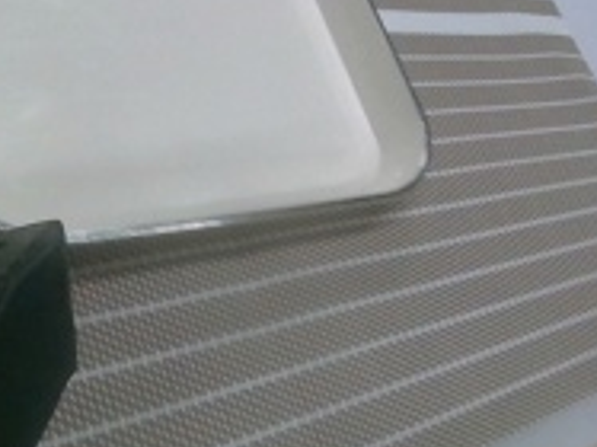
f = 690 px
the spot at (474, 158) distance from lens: 10.3 inches.
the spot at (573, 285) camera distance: 10.1 inches.
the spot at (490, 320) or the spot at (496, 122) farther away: The spot at (496, 122).
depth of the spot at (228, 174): 7.9 inches.
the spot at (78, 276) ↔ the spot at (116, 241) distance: 0.5 inches.
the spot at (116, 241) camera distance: 6.6 inches.
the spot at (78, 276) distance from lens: 6.6 inches.
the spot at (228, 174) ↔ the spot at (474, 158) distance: 4.2 inches.
